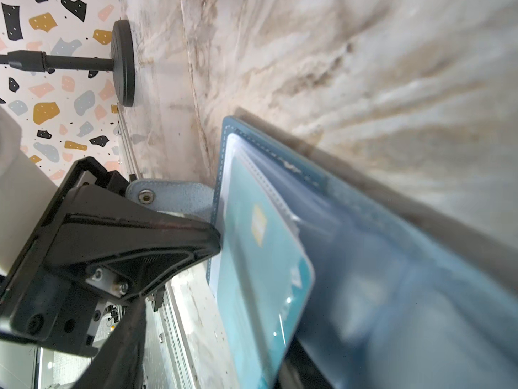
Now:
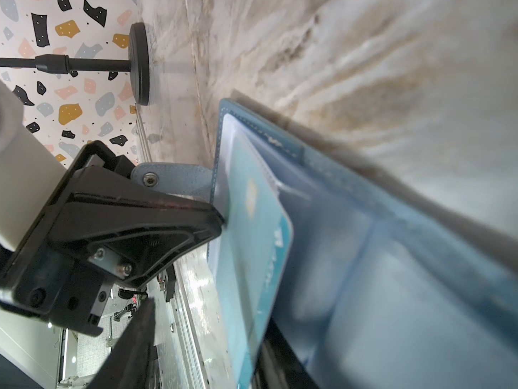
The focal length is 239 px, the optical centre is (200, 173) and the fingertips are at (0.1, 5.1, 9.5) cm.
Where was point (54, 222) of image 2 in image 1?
[51, 245]
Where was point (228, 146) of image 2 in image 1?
[231, 165]
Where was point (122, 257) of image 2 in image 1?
[118, 275]
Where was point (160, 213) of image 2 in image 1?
[162, 234]
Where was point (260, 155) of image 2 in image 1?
[271, 184]
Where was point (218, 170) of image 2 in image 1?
[221, 189]
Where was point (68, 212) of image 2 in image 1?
[65, 234]
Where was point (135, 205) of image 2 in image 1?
[135, 226]
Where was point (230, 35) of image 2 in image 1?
[237, 49]
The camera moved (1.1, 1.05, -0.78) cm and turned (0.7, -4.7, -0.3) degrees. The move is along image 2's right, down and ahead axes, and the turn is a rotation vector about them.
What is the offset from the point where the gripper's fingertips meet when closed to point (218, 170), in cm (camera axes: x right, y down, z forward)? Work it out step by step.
In image 1: (221, 189)
Lens distortion: small
Without the rotation = (221, 189) rotated by (-0.7, 4.7, 0.3) degrees = (241, 192)
Shift in x = 241 - 218 = 23 px
Pixels from centre = 241 - 200 = 41 px
Depth = (focal length * move right - pixels from centre * move ahead) / shift = (239 * 1.1 - 41 * (-0.78)) / 23 = (262.9 - (-31.98)) / 23 = 294.88 / 23 = 12.8 cm
Right of the camera = (x - centre x) * depth / focal length = (218 - 200) * 12.8 / 239 = 1.0 cm
Down from the camera = (y - centre y) * depth / focal length = (170 - 173) * 12.8 / 239 = -0.2 cm
Offset = (right, down, depth) - fingertips = (1.0, -0.2, 12.8) - (0.1, 5.1, 9.5) = (0.9, -5.3, 3.3) cm
Between the fingers? no
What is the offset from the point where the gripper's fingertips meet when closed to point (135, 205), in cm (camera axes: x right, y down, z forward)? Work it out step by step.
In image 1: (135, 226)
Lens distortion: small
Without the rotation = (135, 226) rotated by (-0.7, 4.7, 0.3) degrees = (155, 228)
Shift in y = 228 - 205 = 23 px
Pixels from centre = 228 - 173 = 55 px
Depth = (focal length * move down - pixels from centre * move ahead) / shift = (239 * 1.05 - 55 * (-0.78)) / 23 = (250.95 - (-42.9)) / 23 = 293.85 / 23 = 12.8 cm
Right of the camera = (x - centre x) * depth / focal length = (135 - 200) * 12.8 / 239 = -3.5 cm
Down from the camera = (y - centre y) * depth / focal length = (205 - 173) * 12.8 / 239 = 1.7 cm
Offset = (right, down, depth) - fingertips = (-3.5, 1.7, 12.8) - (0.1, 5.1, 9.5) = (-3.6, -3.4, 3.3) cm
Between the fingers? no
